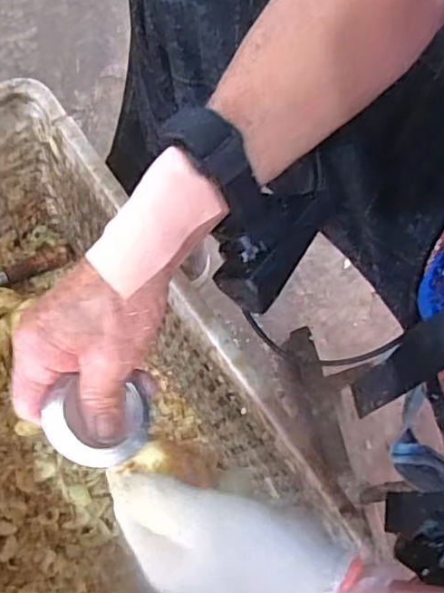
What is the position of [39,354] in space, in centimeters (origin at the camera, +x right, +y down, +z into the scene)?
(-9.6, 3.1, 28.2)

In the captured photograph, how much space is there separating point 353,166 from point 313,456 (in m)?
0.213

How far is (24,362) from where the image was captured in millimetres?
284

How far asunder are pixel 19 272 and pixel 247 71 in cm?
46.1

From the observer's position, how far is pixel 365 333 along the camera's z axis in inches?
30.80

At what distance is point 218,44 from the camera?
0.366 m

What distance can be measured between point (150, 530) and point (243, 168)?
19.4 centimetres

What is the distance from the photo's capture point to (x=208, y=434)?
64.2 centimetres

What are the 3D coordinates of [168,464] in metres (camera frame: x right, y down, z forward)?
(-0.032, 0.098, 0.316)

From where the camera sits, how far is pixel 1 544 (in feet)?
1.905

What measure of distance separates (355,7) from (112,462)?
10.13 inches

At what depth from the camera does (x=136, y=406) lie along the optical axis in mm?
321

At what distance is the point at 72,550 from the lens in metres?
0.587

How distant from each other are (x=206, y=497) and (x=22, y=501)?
0.394 metres

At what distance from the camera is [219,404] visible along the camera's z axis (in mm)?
538

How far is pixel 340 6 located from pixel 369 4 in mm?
13

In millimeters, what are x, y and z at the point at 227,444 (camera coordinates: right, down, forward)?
(3, 160, 592)

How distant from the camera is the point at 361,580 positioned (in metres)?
0.273
